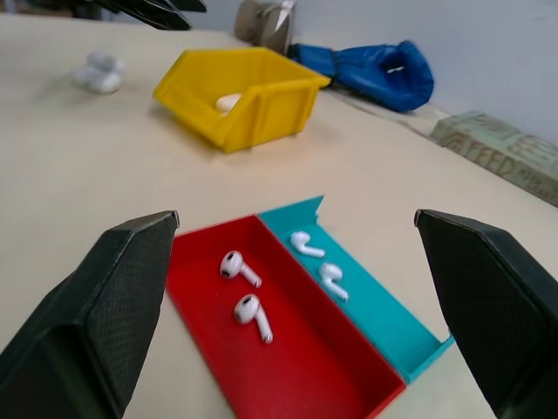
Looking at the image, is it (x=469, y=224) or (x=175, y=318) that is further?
(x=175, y=318)

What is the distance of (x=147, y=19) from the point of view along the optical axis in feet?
1.13

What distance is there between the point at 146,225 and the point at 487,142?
0.60 m

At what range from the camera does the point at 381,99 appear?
65.3 centimetres

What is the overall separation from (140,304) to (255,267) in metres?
0.19

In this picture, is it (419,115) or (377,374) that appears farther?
(419,115)

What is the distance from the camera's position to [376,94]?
64.9cm

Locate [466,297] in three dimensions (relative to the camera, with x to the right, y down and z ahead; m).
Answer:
(0.042, 0.019, 0.075)

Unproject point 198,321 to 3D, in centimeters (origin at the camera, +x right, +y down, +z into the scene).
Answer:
(-4.9, 7.2, 22.1)

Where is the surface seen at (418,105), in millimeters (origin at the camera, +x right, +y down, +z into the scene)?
(275, -201, 652)

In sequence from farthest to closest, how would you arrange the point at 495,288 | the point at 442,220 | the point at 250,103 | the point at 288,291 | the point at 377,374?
the point at 250,103 → the point at 288,291 → the point at 377,374 → the point at 442,220 → the point at 495,288

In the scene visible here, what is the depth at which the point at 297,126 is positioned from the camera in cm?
45.1

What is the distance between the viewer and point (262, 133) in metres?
0.41

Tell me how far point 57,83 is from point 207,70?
7.49 inches

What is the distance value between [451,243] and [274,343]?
6.47 inches

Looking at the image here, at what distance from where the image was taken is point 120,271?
0.07 metres

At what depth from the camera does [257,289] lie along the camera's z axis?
250 mm

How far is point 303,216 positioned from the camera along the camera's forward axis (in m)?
0.31

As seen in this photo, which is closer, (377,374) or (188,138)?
(377,374)

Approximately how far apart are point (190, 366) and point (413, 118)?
2.028 feet

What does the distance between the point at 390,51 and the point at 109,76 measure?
55.5 centimetres

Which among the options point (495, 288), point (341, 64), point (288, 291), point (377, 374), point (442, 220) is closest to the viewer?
point (495, 288)

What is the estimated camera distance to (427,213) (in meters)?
0.10
